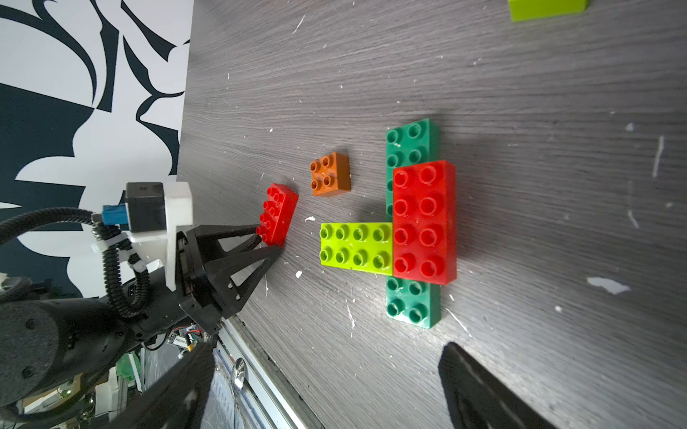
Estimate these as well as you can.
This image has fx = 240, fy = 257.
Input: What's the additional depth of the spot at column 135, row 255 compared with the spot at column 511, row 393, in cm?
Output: Around 14.5 cm
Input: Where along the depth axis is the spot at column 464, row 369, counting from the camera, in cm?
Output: Around 7.8 cm
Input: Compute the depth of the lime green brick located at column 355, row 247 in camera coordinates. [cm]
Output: Around 17.3 cm
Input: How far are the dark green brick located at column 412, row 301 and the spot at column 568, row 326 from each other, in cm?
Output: Around 7.7 cm
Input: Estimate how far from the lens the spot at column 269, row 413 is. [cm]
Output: Around 30.6 cm
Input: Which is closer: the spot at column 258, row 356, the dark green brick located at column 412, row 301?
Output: The dark green brick located at column 412, row 301
